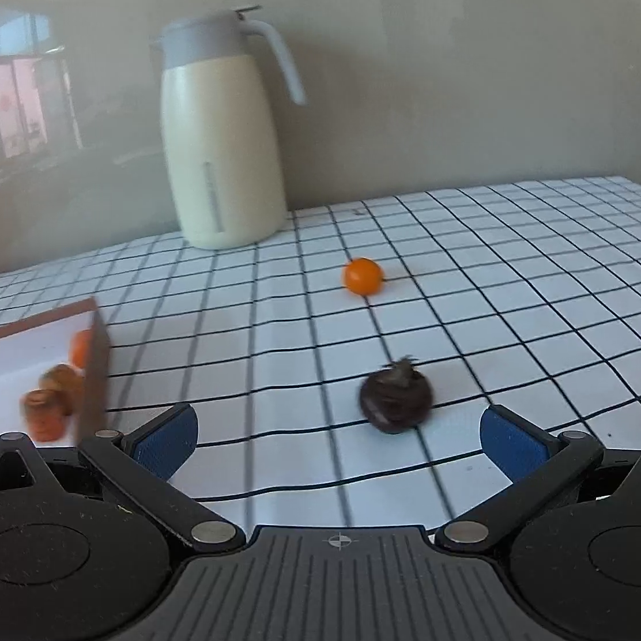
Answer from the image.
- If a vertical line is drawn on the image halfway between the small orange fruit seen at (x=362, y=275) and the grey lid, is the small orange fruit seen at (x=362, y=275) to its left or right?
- Right
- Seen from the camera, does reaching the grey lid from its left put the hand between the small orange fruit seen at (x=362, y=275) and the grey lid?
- No
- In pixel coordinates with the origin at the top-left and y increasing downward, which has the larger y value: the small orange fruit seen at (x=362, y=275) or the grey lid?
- The small orange fruit
